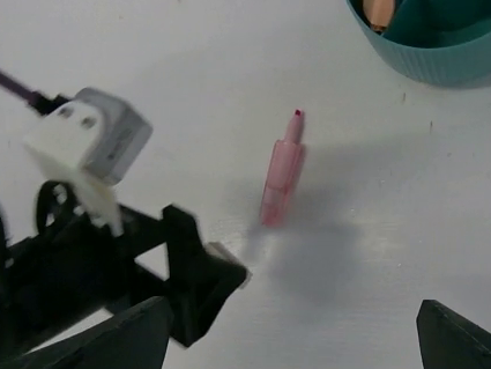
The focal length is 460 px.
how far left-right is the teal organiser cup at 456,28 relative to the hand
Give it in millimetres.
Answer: 121 millimetres to the right or so.
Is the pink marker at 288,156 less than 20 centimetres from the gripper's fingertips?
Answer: No
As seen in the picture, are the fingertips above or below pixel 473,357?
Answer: In the picture, the fingertips are above pixel 473,357.
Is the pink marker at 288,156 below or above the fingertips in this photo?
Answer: The pink marker at 288,156 appears above the fingertips in the photo.
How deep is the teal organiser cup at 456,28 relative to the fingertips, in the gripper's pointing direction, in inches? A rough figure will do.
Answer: That'd be 11 inches.
